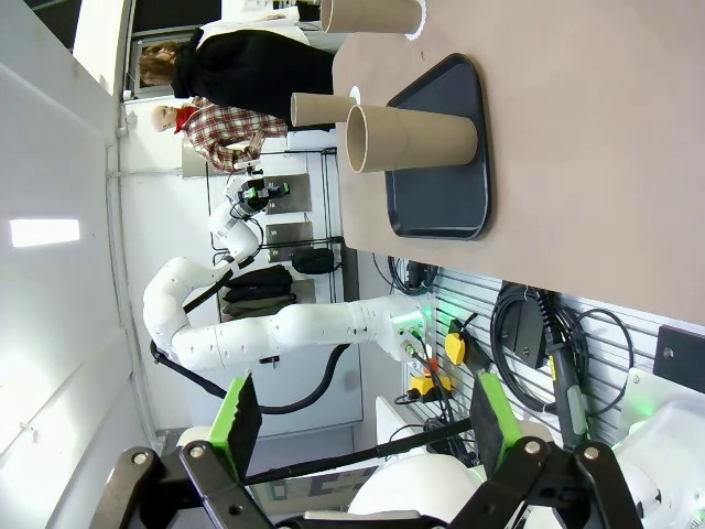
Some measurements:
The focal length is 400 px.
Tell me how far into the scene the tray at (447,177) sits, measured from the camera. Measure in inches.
23 inches.
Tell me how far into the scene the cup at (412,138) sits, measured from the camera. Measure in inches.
18 inches.
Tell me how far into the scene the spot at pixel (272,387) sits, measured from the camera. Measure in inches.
160 inches.
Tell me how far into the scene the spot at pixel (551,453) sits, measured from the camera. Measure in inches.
4 inches.
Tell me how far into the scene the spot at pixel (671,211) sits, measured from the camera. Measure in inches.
9 inches.
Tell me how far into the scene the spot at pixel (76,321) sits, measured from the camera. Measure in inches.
105 inches.
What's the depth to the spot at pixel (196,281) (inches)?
42 inches.
